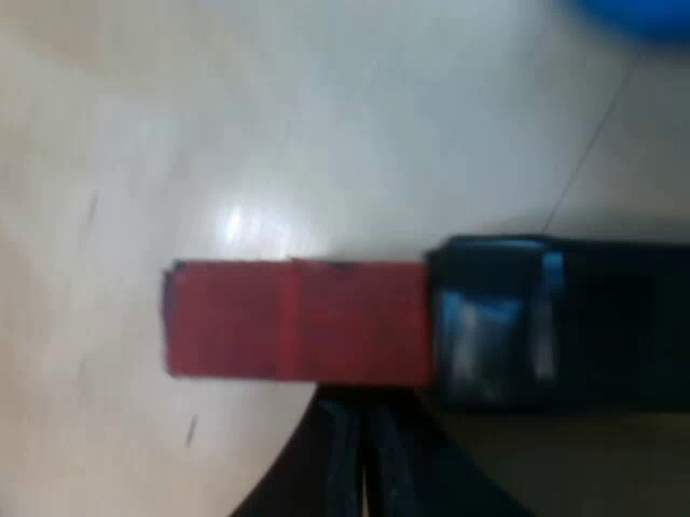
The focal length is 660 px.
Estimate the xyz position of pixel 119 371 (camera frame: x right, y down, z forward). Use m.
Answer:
(-0.054, 0.023, 0.153)

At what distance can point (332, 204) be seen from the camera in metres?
0.132

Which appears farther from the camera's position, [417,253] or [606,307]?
[417,253]

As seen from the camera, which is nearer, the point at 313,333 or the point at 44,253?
the point at 313,333

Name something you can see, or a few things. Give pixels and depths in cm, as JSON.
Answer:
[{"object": "dark handle", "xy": [550, 323], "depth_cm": 9.5}]

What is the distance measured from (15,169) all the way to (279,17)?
0.259 ft

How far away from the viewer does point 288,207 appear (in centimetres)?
13.6

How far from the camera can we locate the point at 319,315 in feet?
0.349

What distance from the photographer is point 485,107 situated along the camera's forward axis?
120 millimetres

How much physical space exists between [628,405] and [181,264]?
7.4 cm

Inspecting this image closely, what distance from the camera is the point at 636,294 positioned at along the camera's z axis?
9.4 cm

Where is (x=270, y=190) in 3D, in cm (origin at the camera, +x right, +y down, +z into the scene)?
(-1.8, -1.7, 13.7)

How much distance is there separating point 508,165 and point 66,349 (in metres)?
0.111

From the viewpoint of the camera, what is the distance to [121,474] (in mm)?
154

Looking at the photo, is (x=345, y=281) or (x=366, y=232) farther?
(x=366, y=232)

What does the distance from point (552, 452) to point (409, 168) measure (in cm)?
5.8

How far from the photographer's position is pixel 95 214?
15.5 centimetres

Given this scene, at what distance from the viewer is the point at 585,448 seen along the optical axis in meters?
0.115
